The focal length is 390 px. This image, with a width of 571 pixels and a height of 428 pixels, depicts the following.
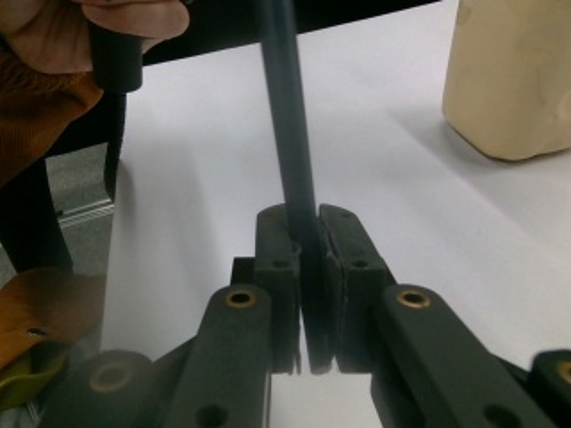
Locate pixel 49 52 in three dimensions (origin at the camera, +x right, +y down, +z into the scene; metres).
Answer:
(-0.121, -0.083, 0.192)

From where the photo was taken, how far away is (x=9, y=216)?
16.85 inches

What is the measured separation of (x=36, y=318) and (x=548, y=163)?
0.38m

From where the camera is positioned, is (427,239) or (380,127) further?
(380,127)

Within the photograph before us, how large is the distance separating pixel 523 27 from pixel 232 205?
19.9 cm

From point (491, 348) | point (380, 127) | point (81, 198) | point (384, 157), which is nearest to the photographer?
point (491, 348)

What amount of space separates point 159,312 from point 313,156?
0.16m

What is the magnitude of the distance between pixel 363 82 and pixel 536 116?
0.18m

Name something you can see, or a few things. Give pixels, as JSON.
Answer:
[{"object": "dark handle", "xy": [289, 116]}]

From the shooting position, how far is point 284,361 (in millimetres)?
77

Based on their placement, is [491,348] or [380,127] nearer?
[491,348]

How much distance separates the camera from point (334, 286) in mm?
80

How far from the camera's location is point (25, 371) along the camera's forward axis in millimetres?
239

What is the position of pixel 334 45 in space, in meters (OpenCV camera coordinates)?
(0.059, -0.203, 0.469)

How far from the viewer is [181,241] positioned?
0.825ft

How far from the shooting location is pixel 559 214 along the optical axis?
0.23 metres

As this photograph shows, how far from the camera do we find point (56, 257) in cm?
49.3

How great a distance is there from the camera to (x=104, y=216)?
140.5 cm
